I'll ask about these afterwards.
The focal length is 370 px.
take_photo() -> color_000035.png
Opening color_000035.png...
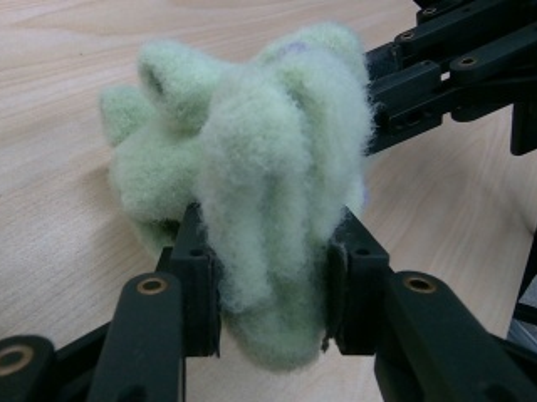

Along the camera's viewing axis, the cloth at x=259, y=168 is 7 cm out.
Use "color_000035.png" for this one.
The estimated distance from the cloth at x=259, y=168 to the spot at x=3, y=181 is 10 cm.
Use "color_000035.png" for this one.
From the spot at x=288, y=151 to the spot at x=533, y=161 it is 32 cm.
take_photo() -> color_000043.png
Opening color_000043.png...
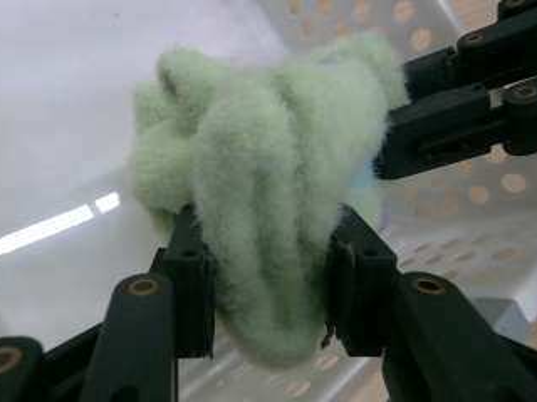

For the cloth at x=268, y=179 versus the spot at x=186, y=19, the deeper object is the spot at x=186, y=19.
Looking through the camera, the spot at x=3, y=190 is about 14 cm away.
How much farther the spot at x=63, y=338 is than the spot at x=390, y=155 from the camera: 3 cm.
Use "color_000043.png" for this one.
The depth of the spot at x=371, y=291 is 7 cm.
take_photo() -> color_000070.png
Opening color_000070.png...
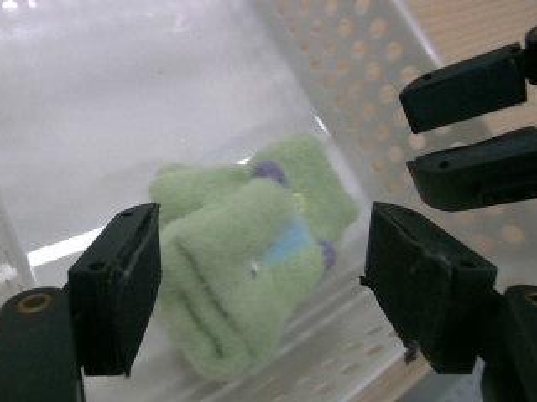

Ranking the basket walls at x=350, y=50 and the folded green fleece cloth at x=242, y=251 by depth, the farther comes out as the basket walls.
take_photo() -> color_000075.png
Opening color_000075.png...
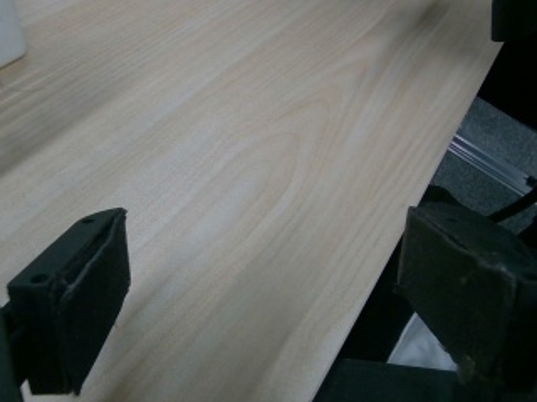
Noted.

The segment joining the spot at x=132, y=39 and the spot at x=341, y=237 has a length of 14 cm.
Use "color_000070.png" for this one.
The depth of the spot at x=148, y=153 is 20 cm.
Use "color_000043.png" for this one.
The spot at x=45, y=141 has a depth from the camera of 15 cm.
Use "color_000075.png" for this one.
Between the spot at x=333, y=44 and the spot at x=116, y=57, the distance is 12 cm.
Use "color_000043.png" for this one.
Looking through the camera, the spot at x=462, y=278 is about 15 cm away.
